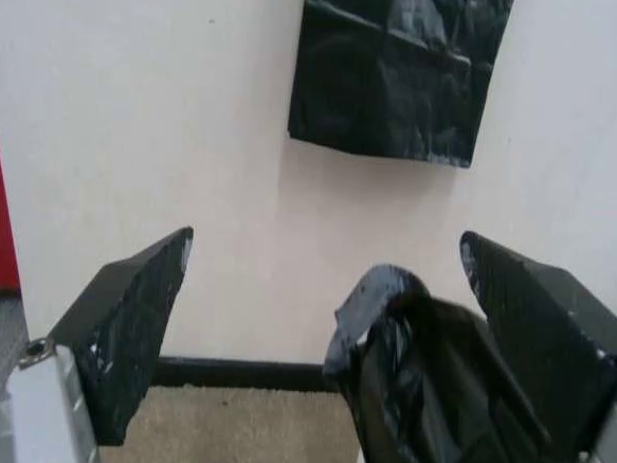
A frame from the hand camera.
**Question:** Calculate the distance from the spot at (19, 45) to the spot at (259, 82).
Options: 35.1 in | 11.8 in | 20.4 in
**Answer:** 11.8 in

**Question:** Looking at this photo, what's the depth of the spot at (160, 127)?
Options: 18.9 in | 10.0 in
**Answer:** 18.9 in

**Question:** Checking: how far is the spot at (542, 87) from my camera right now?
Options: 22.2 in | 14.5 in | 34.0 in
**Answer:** 22.2 in

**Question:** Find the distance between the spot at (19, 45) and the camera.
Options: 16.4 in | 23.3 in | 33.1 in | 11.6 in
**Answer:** 16.4 in

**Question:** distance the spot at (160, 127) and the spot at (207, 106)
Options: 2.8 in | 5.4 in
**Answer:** 2.8 in

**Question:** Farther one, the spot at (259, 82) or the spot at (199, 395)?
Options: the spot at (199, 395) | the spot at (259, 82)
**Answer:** the spot at (199, 395)

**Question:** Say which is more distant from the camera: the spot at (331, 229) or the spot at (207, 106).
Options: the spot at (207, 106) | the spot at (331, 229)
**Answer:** the spot at (331, 229)

